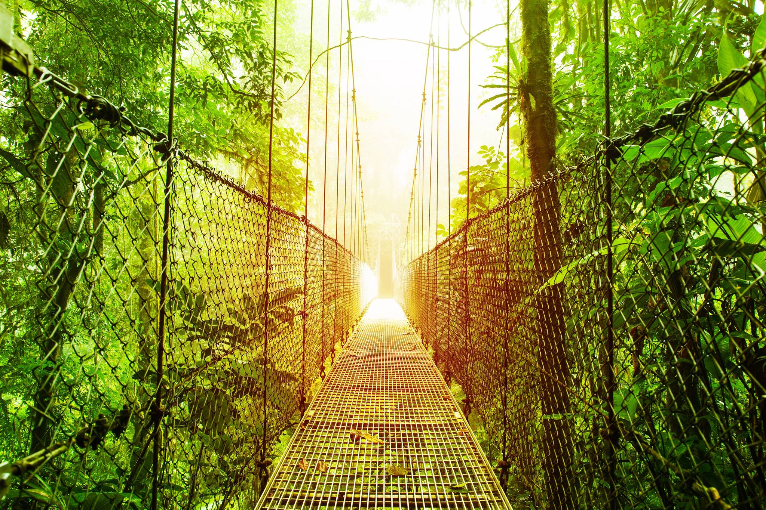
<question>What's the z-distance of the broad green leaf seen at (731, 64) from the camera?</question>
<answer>1.98 m or so.</answer>
